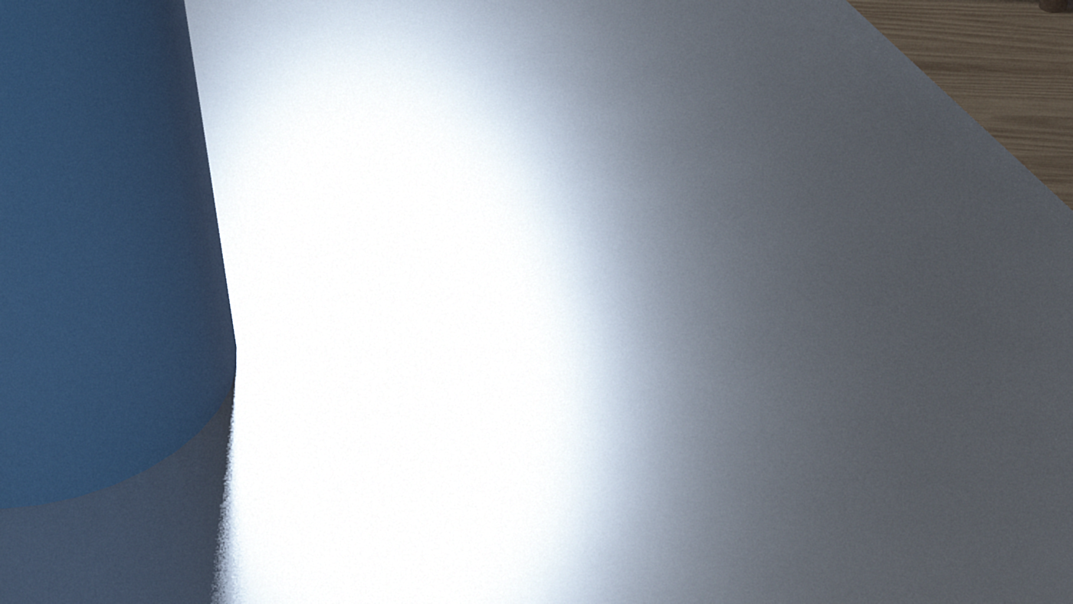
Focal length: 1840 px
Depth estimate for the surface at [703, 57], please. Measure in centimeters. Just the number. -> 44.4
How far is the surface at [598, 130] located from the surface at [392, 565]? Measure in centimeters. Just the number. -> 14.3
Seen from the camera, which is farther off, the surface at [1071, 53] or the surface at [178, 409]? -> surface at [1071, 53]
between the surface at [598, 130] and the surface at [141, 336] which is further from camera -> surface at [598, 130]
